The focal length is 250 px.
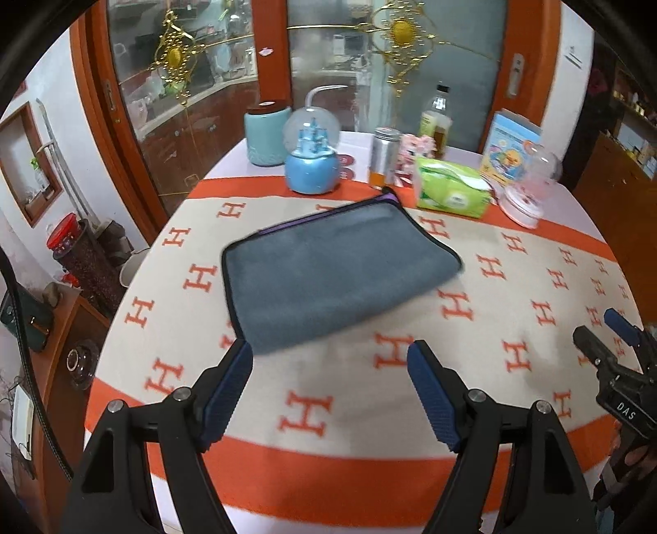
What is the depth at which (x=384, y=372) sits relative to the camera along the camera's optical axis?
25.1 cm

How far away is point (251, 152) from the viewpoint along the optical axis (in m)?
0.49

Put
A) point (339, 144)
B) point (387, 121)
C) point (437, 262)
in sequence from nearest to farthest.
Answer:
point (437, 262), point (339, 144), point (387, 121)

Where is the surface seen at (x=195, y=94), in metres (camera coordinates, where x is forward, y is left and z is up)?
(0.601, 0.446, 0.623)

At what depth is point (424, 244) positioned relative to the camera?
0.34m

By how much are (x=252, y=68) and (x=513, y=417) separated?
0.89m

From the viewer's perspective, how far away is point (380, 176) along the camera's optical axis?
0.43 meters

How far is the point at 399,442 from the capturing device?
0.20 meters

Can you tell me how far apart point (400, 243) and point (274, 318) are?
0.666 feet

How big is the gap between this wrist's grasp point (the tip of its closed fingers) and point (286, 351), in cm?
15.0

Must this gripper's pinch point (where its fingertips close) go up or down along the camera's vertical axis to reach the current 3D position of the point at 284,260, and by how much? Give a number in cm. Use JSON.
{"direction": "up", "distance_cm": 5.8}

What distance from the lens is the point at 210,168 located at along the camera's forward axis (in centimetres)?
87.5

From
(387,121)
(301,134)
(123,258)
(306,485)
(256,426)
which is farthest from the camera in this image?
(123,258)

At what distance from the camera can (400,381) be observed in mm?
245

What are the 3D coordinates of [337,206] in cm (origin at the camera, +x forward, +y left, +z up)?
(41.6, -1.7, 12.1)

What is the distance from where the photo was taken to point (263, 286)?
0.994 feet

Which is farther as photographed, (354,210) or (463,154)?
(463,154)

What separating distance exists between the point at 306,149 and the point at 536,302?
1.494 ft

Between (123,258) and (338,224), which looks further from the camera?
(123,258)

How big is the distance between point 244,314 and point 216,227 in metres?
0.20

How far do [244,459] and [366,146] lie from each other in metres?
0.68

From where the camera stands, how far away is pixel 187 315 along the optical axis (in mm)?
291

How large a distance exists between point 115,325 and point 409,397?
410 mm

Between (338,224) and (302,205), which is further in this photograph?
(302,205)

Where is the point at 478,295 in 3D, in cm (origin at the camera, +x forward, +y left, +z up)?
(30.8, -21.2, -2.4)

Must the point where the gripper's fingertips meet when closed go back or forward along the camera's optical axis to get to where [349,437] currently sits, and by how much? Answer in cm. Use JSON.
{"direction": "forward", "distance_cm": 8.0}

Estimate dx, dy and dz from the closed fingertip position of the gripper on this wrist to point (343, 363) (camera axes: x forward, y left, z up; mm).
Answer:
(128, -18, -56)
